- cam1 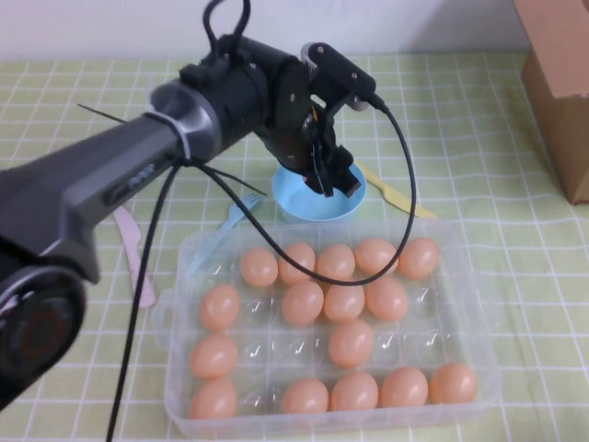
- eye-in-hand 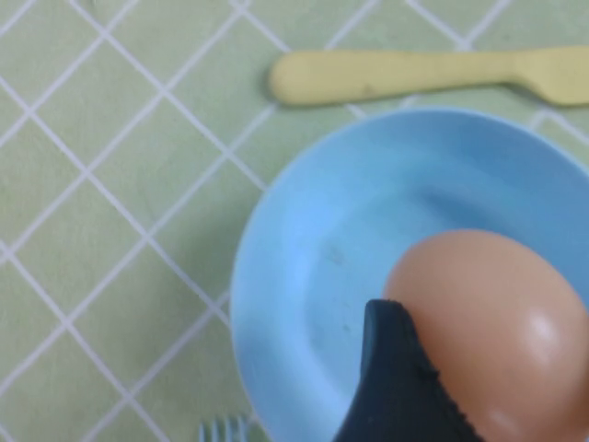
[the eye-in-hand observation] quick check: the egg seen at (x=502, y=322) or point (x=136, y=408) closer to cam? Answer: The egg seen at (x=502, y=322).
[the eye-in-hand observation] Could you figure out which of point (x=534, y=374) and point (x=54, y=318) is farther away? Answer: Point (x=54, y=318).
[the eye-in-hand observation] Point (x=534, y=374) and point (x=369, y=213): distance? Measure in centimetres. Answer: Around 13.3 centimetres.
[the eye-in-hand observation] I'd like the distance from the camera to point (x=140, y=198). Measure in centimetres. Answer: Around 26.5 centimetres.
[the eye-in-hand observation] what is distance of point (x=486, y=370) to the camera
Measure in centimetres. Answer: Around 11.6 centimetres.
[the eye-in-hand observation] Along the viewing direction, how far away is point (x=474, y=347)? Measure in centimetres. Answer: Around 11.8 centimetres.
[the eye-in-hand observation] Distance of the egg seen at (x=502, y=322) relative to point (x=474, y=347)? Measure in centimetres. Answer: Around 0.7 centimetres.
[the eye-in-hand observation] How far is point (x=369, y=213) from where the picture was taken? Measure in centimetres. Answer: Around 24.0 centimetres.
